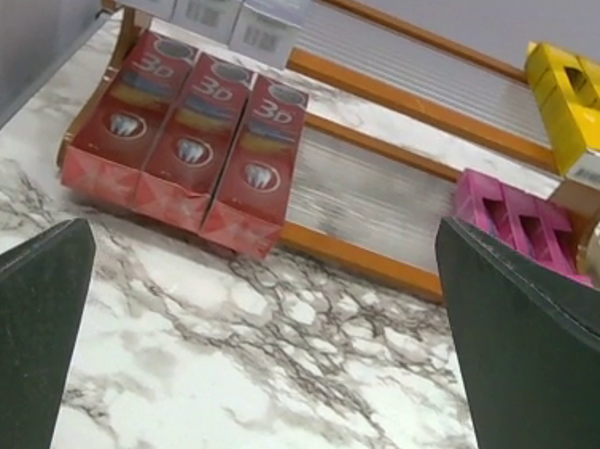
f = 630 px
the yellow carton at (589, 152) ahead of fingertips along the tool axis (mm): 213
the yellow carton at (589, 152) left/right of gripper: right
